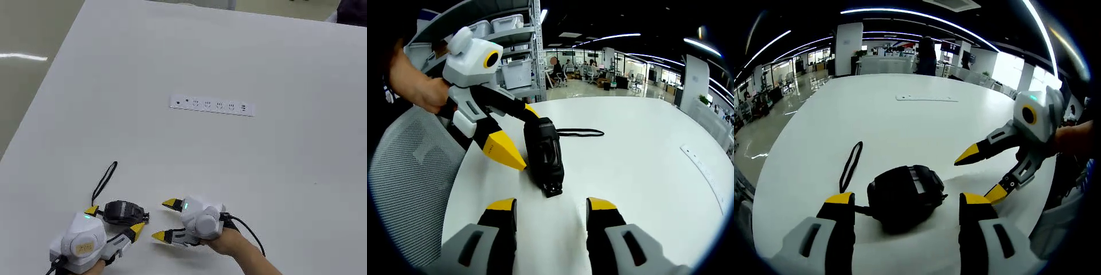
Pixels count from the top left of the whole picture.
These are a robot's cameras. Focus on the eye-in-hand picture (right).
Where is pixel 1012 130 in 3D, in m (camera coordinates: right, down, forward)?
(0.161, -0.014, 0.146)

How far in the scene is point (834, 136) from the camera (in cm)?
25.1

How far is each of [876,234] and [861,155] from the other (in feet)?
0.50

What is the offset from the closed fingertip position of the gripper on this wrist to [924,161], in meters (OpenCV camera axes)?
(0.018, -0.014, 0.116)

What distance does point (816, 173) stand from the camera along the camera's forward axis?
167mm

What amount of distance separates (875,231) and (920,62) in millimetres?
2897

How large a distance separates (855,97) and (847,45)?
16.490 ft

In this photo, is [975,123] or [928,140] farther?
[975,123]

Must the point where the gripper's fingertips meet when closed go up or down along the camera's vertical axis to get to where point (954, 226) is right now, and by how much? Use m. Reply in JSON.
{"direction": "down", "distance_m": 0.072}

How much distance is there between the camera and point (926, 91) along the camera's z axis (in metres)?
0.58

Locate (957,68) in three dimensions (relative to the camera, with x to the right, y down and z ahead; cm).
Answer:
(68.2, -108.7, 153.5)

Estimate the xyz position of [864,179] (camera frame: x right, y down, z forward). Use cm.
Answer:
(-8.1, 6.8, 18.5)

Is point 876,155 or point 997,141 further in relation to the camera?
point 876,155

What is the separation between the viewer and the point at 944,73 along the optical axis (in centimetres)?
300.9

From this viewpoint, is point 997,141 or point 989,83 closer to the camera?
point 997,141

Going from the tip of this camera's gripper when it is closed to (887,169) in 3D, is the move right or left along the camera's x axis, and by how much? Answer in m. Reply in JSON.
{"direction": "left", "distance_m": 0.049}

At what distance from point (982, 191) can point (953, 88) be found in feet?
2.40

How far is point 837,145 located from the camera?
0.761ft

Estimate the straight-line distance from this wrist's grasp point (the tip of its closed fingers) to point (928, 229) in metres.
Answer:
0.07

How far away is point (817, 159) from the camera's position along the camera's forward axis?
0.626 feet

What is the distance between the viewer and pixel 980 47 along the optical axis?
4.02m

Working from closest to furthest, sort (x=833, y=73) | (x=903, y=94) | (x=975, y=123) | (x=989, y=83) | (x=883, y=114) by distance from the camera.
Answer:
(x=883, y=114) < (x=975, y=123) < (x=903, y=94) < (x=989, y=83) < (x=833, y=73)

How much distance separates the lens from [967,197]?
94 mm

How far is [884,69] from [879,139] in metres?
0.89

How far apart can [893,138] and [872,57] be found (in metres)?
0.97

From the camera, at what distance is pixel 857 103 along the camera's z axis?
1.287 ft

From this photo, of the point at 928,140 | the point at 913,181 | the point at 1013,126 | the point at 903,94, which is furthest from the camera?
the point at 903,94
